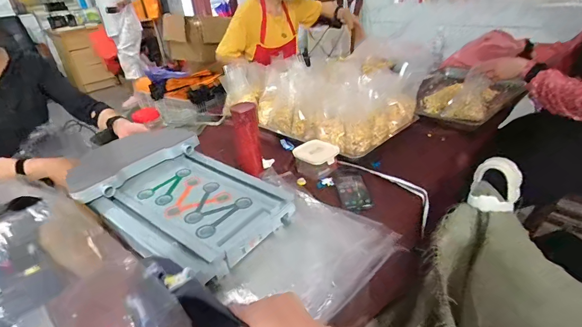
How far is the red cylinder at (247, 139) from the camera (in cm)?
87.3
